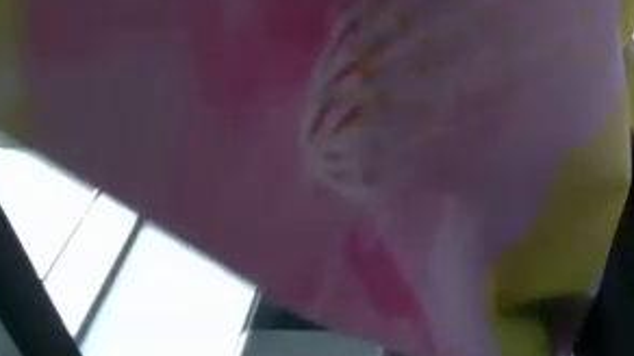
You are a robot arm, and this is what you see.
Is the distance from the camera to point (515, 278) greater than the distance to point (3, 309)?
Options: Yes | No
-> No
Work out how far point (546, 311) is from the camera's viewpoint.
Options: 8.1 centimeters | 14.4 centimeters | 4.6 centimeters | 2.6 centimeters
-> 8.1 centimeters
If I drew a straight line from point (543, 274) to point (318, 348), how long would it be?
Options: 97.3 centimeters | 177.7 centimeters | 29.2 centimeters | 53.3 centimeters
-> 53.3 centimeters
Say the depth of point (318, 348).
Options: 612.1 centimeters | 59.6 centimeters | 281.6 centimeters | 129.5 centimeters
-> 59.6 centimeters
